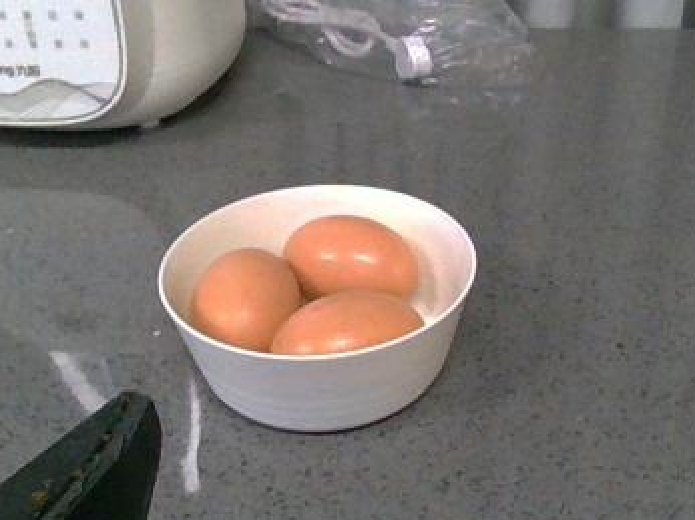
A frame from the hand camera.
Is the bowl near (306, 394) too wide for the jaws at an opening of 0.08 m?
Yes
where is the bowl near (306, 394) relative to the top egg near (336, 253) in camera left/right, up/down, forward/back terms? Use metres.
0.005 m left, 0.045 m down, 0.053 m back
